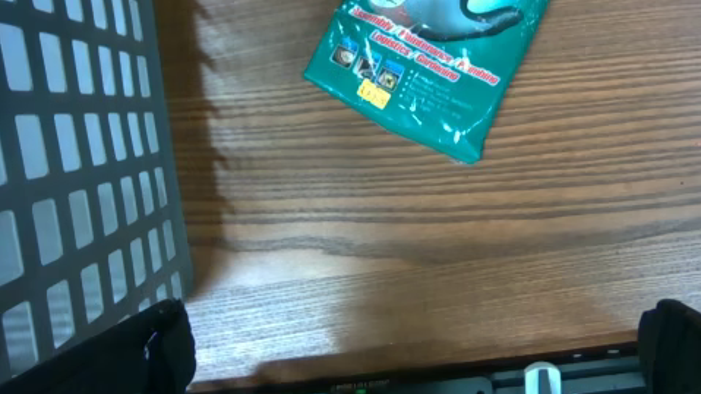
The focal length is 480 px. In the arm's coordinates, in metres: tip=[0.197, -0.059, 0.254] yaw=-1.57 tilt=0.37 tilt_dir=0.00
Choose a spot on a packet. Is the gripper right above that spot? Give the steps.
Packet: pixel (426, 40)
Going straight down, the gripper lands at: (421, 170)
Error right in the image ≈ 0.003 m
Error up in the image ≈ 0.094 m
Image right, in the arm's axes = (cos(yaw), sin(yaw)) = (cos(-1.57), sin(-1.57)) = (0.001, -1.000)
Image up, in the arm's axes = (-sin(yaw), cos(yaw)) = (1.000, 0.001)
Move = error right * image right + error up * image up = 0.003 * (0.001, -1.000) + 0.094 * (1.000, 0.001) = (0.094, -0.003) m
Target = tip + move = (0.197, -0.059) + (0.094, -0.003) = (0.291, -0.062) m
Distance to move = sqrt(0.094^2 + (-0.003)^2) = 0.094 m
Lined up (within 0.02 m)? 0.094 >= 0.02, so no
